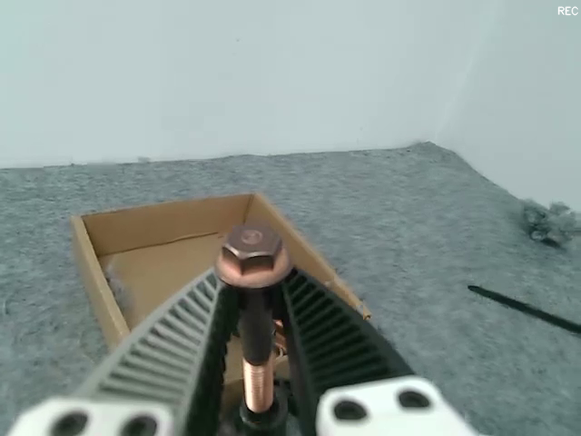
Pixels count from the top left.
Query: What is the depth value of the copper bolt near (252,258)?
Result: approx. 10.9 cm
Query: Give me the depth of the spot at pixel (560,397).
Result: approx. 30.3 cm
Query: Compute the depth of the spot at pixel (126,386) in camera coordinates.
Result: approx. 8.0 cm
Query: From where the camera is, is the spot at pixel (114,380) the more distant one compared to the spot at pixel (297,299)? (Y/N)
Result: N
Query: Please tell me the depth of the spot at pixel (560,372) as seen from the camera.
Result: approx. 32.3 cm
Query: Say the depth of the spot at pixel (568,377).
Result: approx. 32.3 cm
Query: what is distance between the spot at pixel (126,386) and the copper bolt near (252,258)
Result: approx. 4.3 cm
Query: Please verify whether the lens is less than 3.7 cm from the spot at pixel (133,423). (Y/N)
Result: N
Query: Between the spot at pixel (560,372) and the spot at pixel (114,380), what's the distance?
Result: approx. 36.0 cm
